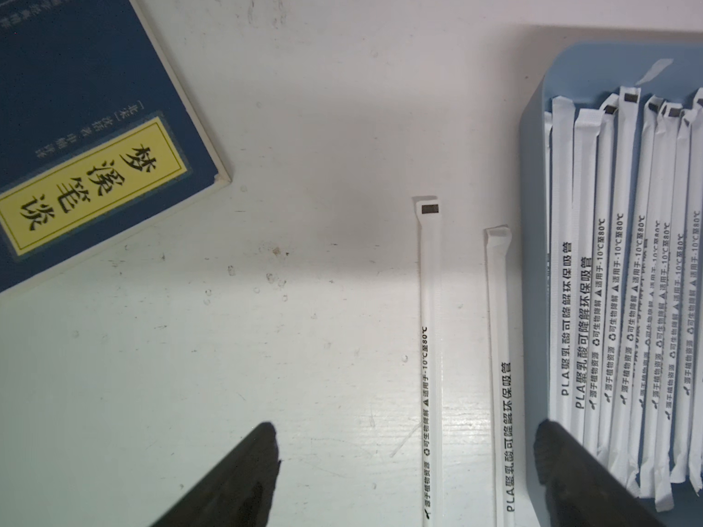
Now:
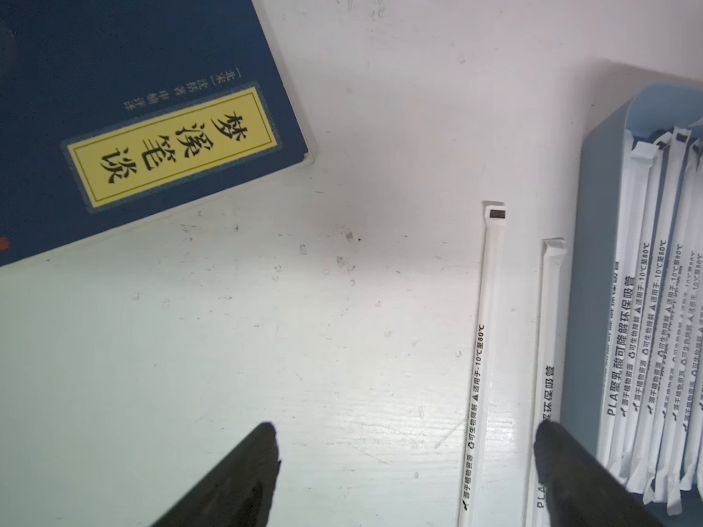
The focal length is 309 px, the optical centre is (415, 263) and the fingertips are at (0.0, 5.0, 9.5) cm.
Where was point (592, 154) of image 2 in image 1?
[526, 130]
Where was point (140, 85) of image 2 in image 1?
[48, 132]
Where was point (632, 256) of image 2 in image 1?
[587, 235]
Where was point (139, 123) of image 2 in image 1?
[52, 168]
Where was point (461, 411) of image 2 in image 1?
[415, 417]
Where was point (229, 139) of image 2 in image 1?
[140, 171]
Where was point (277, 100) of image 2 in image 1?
[182, 127]
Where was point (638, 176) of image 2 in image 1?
[585, 146]
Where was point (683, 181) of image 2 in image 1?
[640, 145]
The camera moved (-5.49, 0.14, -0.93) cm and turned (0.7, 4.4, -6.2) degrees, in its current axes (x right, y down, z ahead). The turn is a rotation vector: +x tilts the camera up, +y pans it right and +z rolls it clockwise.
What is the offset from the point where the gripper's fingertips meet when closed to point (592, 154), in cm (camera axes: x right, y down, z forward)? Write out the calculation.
In image 1: (526, 130)
Lens distortion: small
Without the rotation = (526, 130) rotated by (-0.7, -4.4, 6.2) degrees = (512, 149)
Parallax in x = 512 − 592 = -80 px
Pixels from centre = 512 − 415 = 97 px
Depth = (focal length × move right − pixels from centre × move ahead) / parallax = (309 × (-5.49) − 97 × (-0.93)) / (-80) = (-1696.41 − (-90.21)) / (-80) = -1606.2 / (-80) = 20.1 cm
Right of the camera ≈ 11.5 cm
Down from the camera ≈ -6.7 cm
Offset = (right, down, depth) − fingertips = (11.5, -6.7, 20.1) − (0.0, 5.0, 9.5) = (11.5, -11.7, 10.6) cm
Between the fingers? no
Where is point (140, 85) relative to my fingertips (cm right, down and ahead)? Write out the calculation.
In image 1: (48, 132)
Lens distortion: small
Without the rotation = (48, 132) rotated by (-0.7, -4.4, 6.2) degrees = (6, 80)
Parallax in x = 6 − 140 = -134 px
Pixels from centre = 6 − 415 = -409 px
Depth = (focal length × move right − pixels from centre × move ahead) / parallax = (309 × (-5.49) − (-409) × (-0.93)) / (-134) = (-1696.41 − 380.37) / (-134) = -2076.78 / (-134) = 15.5 cm
Right of the camera ≈ -13.8 cm
Down from the camera ≈ -8.4 cm
Offset = (right, down, depth) − fingertips = (-13.8, -8.4, 15.5) − (0.0, 5.0, 9.5) = (-13.8, -13.4, 6.0) cm
Between the fingers? no
